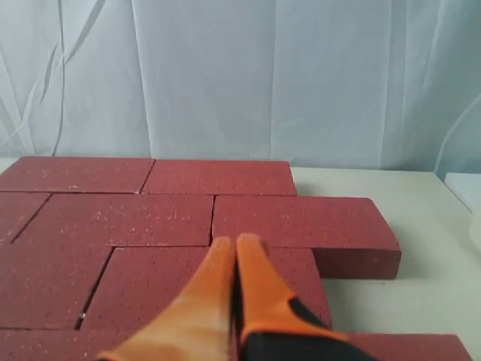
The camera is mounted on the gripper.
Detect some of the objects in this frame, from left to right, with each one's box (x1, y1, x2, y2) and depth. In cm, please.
red brick: [0, 156, 154, 193]; 60.5 cm
red brick: [0, 242, 110, 329]; 39.0 cm
white plastic sheet: [0, 0, 481, 176]; 68.6 cm
red brick: [16, 194, 213, 246]; 49.9 cm
red brick: [81, 247, 207, 332]; 39.4 cm
red brick: [143, 159, 297, 196]; 60.6 cm
red brick: [213, 196, 401, 278]; 47.3 cm
red brick: [269, 248, 331, 326]; 42.3 cm
red brick: [350, 334, 472, 361]; 33.3 cm
white plastic object: [444, 173, 481, 213]; 67.0 cm

